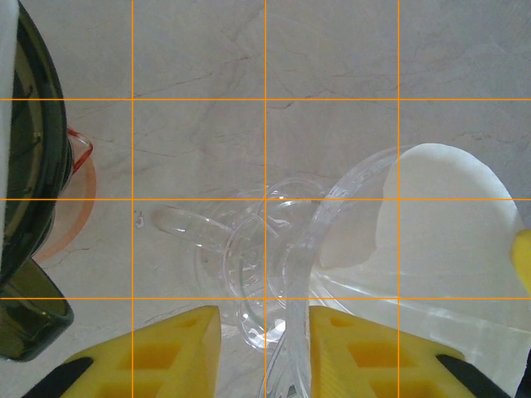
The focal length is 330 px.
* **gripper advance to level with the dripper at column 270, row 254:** 15.9 centimeters.
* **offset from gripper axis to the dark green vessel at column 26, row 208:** Left 5.3 centimeters, up 3.9 centimeters.
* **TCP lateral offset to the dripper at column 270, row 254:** Right 0.8 centimeters.
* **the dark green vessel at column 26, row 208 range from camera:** 7.2 centimeters.
